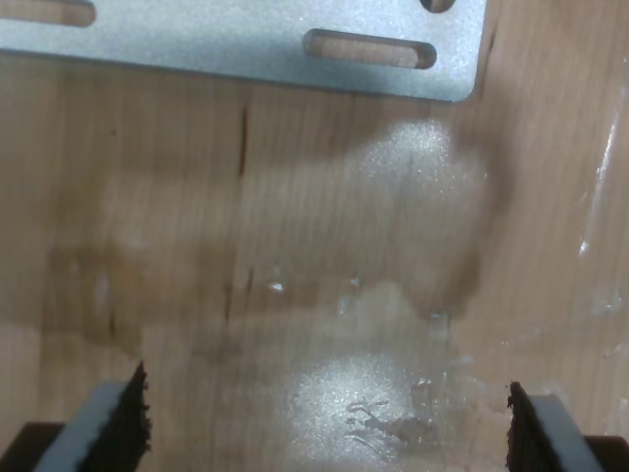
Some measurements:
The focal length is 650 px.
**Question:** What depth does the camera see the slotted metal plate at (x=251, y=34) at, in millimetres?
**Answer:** 148 mm

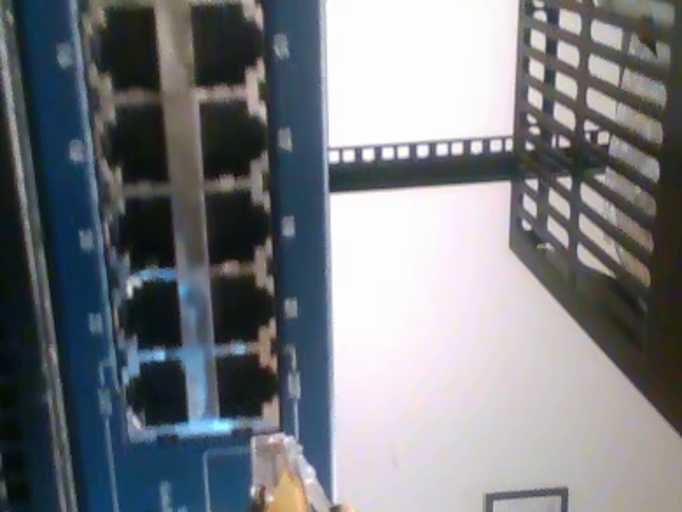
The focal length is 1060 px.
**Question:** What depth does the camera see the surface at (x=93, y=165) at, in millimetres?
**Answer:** 160 mm

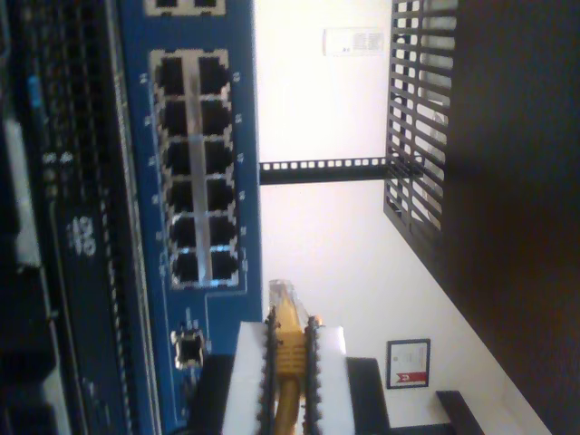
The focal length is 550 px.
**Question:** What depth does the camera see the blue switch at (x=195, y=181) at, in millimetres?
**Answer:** 202 mm

